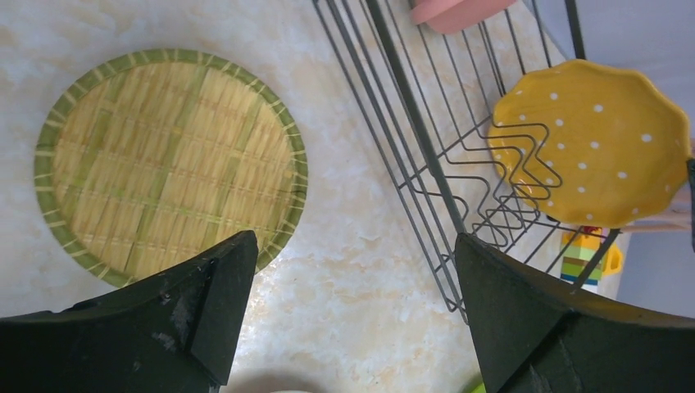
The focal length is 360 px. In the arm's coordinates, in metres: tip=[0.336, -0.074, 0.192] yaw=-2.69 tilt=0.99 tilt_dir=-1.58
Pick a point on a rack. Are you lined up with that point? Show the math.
Rack: pixel (428, 78)
Where the gripper would land if lowered vertically: (238, 217)
Error right in the picture ≈ 0.215 m
Error up in the picture ≈ 0.150 m
Picture right, in the arm's axes = (cos(yaw), sin(yaw)) = (cos(-2.69), sin(-2.69)) = (-0.900, -0.436)
Picture up, in the arm's axes = (-sin(yaw), cos(yaw)) = (0.436, -0.900)
Move = error right · picture right + error up · picture up = 0.215 · (-0.900, -0.436) + 0.150 · (0.436, -0.900) = (-0.128, -0.229) m
New position = tip + move = (0.336, -0.074) + (-0.128, -0.229) = (0.208, -0.303) m
Distance to move = √((-0.128)² + (-0.229)²) = 0.262 m
Lined up (within 0.02 m)? 0.262 ≥ 0.02, so no
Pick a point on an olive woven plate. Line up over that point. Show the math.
Olive woven plate: pixel (170, 164)
Where the gripper would land if lowered vertically: (238, 217)
Error right in the picture ≈ -0.049 m
Error up in the picture ≈ 0.041 m
Picture right, in the arm's axes = (cos(yaw), sin(yaw)) = (cos(-2.69), sin(-2.69)) = (-0.900, -0.436)
Picture up, in the arm's axes = (-sin(yaw), cos(yaw)) = (0.436, -0.900)
Move = error right · picture right + error up · picture up = -0.049 · (-0.900, -0.436) + 0.041 · (0.436, -0.900) = (0.062, -0.016) m
New position = tip + move = (0.336, -0.074) + (0.062, -0.016) = (0.398, -0.090) m
Distance to move = √(0.062² + (-0.016)²) = 0.064 m
Lined up already (within 0.02 m)? 0.064 ≥ 0.02, so no
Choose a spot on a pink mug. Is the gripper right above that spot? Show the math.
Pink mug: pixel (450, 15)
Where the gripper would land if lowered vertically: (238, 217)
Error right in the picture ≈ 0.193 m
Error up in the picture ≈ 0.196 m
Picture right, in the arm's axes = (cos(yaw), sin(yaw)) = (cos(-2.69), sin(-2.69)) = (-0.900, -0.436)
Picture up, in the arm's axes = (-sin(yaw), cos(yaw)) = (0.436, -0.900)
Move = error right · picture right + error up · picture up = 0.193 · (-0.900, -0.436) + 0.196 · (0.436, -0.900) = (-0.088, -0.261) m
New position = tip + move = (0.336, -0.074) + (-0.088, -0.261) = (0.248, -0.335) m
Distance to move = √((-0.088)² + (-0.261)²) = 0.275 m
Lined up (within 0.02 m)? 0.275 ≥ 0.02, so no
